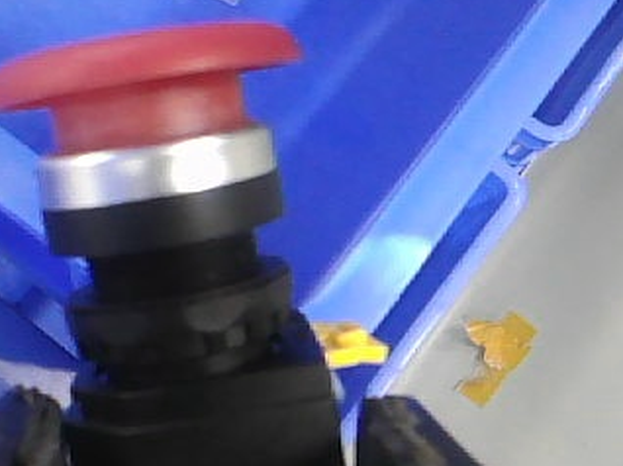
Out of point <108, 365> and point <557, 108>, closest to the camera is point <108, 365>.
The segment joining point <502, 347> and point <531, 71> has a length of 0.922m.
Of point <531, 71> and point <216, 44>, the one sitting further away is point <531, 71>.
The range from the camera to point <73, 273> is 0.237m.
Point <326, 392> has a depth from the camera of 0.109m.
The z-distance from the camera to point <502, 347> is 1.158m.
